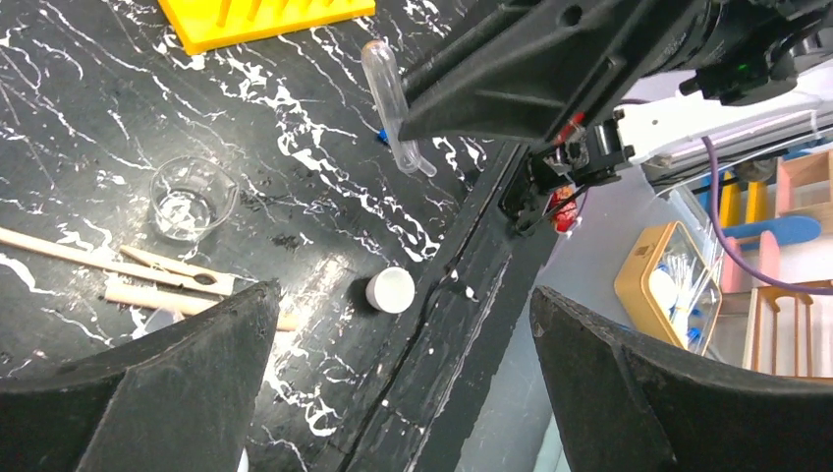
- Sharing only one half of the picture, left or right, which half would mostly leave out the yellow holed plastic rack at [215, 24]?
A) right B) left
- A) right
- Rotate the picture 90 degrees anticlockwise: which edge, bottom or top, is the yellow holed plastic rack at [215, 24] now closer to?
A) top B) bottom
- B) bottom
